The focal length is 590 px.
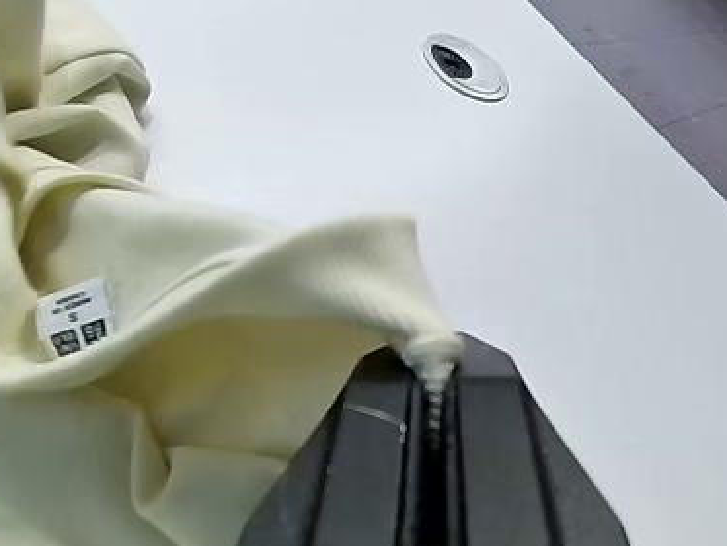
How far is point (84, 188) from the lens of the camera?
156mm

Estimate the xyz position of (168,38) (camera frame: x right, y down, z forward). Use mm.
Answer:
(-81, -99, 274)

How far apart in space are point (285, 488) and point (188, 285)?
52 mm

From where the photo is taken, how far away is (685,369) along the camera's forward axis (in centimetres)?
27.2

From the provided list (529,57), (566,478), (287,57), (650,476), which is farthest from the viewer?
(529,57)

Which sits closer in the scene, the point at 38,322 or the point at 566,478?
the point at 566,478

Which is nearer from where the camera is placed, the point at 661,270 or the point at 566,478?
the point at 566,478

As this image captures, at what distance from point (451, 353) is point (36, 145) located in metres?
0.16

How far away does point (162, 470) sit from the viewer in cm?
13.5

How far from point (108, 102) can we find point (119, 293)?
0.355 feet

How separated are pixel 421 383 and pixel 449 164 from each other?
9.21 inches

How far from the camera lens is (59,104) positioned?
20.9cm

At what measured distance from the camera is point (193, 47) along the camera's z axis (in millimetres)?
277

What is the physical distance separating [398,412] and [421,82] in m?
0.29

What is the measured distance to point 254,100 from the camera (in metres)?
0.27

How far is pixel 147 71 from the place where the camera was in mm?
256

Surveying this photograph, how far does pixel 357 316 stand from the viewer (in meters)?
0.09

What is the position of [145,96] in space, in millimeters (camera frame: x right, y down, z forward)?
(-80, -65, 239)

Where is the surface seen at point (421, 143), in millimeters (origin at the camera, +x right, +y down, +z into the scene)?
(30, -65, 301)

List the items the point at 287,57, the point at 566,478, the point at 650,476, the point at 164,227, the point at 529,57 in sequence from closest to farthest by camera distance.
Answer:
the point at 566,478 → the point at 164,227 → the point at 650,476 → the point at 287,57 → the point at 529,57

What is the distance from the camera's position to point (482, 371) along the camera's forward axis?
7.7 cm

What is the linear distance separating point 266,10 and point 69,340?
23.4 cm

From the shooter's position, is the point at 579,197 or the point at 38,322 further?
the point at 579,197
